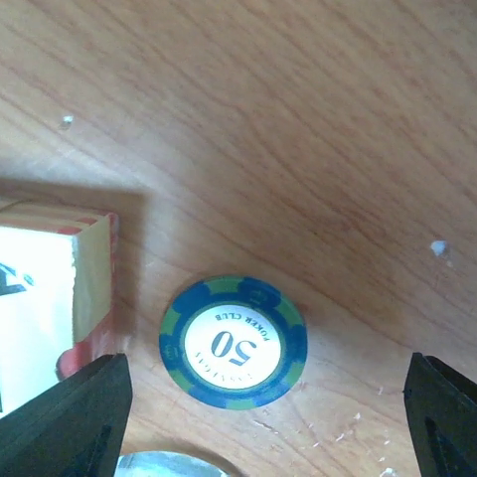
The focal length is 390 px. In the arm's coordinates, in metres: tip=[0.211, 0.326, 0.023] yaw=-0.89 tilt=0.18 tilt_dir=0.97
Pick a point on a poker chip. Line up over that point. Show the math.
Poker chip: at (233, 340)
Where the gripper would land: (269, 353)
Error right in the picture ≈ -0.010 m
Error up in the picture ≈ 0.004 m
Picture right, in the arm's axes = (cos(yaw), sin(yaw)) = (cos(-0.89), sin(-0.89)) = (0.629, -0.777)
Picture up, in the arm's axes = (-sin(yaw), cos(yaw)) = (0.777, 0.629)
Move = error right × picture right + error up × picture up = -0.010 × (0.629, -0.777) + 0.004 × (0.777, 0.629) = (-0.003, 0.010) m
New position = tip + move = (0.211, 0.326) + (-0.003, 0.010) = (0.208, 0.336) m
Length of the move = √((-0.003)² + 0.010²) = 0.010 m
Lined up before the move (within 0.02 m)? 0.010 < 0.02, so yes
